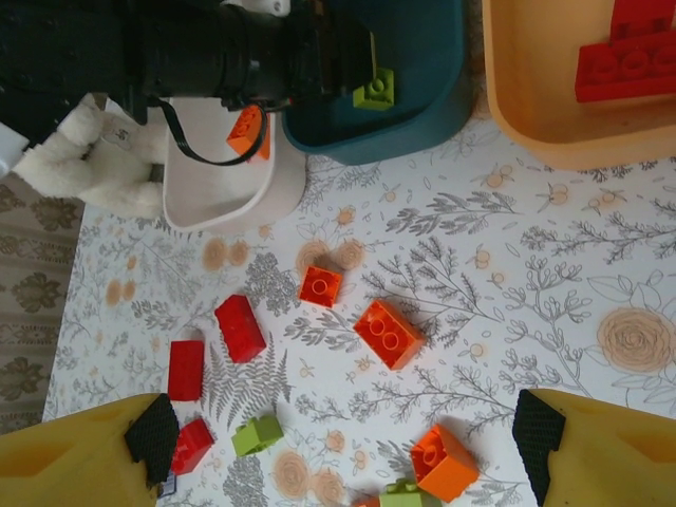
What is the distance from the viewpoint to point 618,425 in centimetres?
7.1

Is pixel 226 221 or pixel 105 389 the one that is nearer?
pixel 226 221

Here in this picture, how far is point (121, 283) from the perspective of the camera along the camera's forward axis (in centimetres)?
58.3

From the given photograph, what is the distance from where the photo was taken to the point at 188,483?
434 mm

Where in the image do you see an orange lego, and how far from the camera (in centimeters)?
(248, 128), 44.0 centimeters

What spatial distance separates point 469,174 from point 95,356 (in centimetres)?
56.1

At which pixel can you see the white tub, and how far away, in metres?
(223, 190), 0.492 metres

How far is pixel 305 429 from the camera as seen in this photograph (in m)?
0.367

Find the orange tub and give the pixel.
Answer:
(539, 106)

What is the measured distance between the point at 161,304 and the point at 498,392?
0.412 meters

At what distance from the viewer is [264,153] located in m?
0.455

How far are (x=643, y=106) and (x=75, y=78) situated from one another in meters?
0.334

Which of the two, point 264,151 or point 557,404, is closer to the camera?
point 557,404

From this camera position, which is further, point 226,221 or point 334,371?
point 226,221

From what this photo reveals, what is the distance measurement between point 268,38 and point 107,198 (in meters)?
0.357

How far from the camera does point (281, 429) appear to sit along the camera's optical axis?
381 mm

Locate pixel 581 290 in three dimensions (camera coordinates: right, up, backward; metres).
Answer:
(0.159, -0.025, -0.271)

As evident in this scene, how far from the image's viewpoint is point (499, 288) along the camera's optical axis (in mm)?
300

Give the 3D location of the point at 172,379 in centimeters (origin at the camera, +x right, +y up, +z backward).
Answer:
(-18.2, -13.7, -44.3)

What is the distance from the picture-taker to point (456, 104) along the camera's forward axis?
0.970 ft
